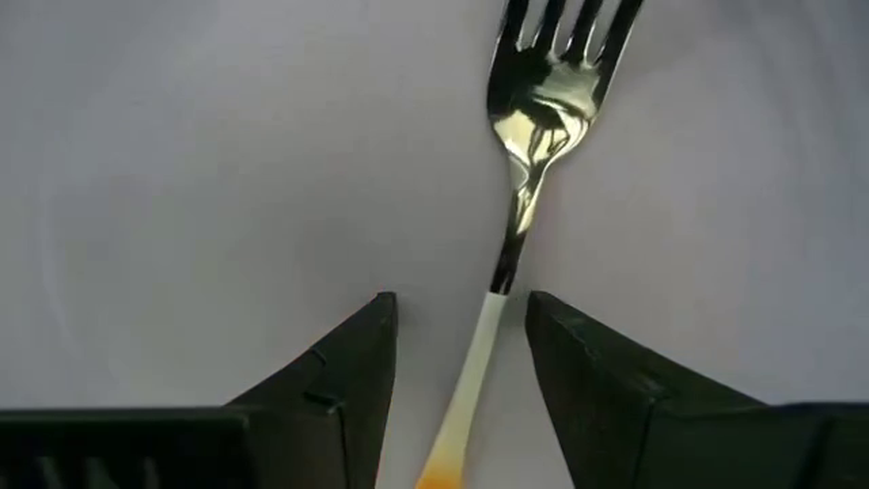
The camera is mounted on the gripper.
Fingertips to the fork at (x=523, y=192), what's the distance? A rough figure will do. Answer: 3 cm.
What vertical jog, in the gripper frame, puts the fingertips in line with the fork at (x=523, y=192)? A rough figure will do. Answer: 3 cm up.
